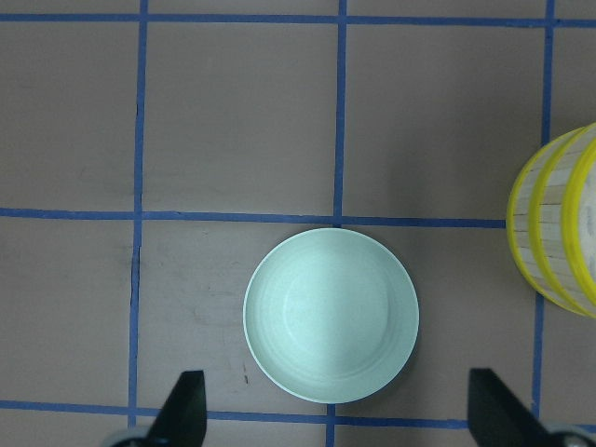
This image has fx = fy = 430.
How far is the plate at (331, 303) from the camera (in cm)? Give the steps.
Actual size ≈ 20.0 cm
Edge pixels: (243, 315), (418, 315)
Apparent size = 418 - 243 = 175 px
Distance = focal length × actual size / apparent size = 430 × 20.0 / 175 = 49.1 cm
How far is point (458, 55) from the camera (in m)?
0.513
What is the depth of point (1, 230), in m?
0.532
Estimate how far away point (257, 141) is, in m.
0.521
